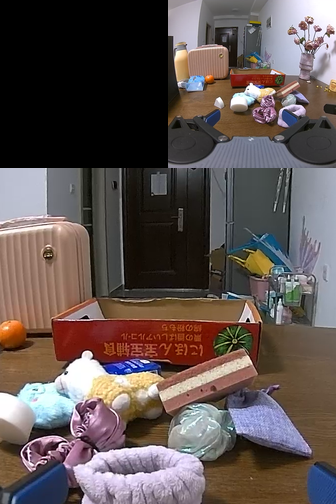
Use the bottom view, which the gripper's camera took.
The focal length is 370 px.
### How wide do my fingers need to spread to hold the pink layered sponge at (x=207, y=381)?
3.9 centimetres wide.

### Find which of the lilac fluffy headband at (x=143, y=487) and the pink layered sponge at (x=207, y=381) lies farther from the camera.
The pink layered sponge is more distant.

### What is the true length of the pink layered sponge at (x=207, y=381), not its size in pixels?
About 10.0 centimetres, I think.

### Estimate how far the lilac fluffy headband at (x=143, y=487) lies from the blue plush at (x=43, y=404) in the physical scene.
Best guess: 20.3 centimetres.

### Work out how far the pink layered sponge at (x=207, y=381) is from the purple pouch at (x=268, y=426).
I get 7.5 centimetres.

